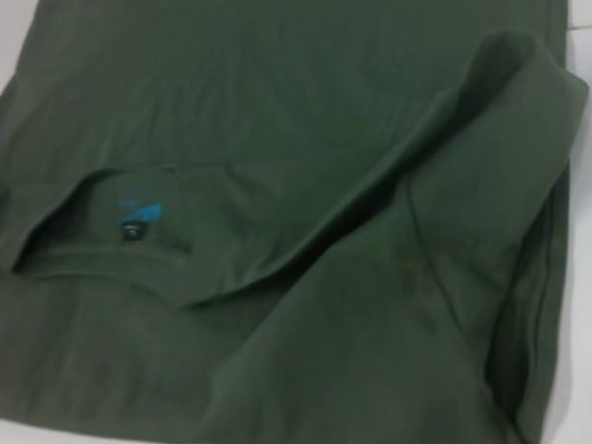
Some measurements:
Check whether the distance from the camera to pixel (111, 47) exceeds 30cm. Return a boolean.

true

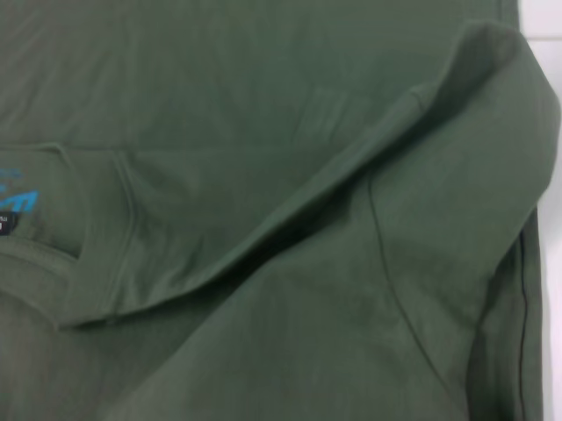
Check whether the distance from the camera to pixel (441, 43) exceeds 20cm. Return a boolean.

true

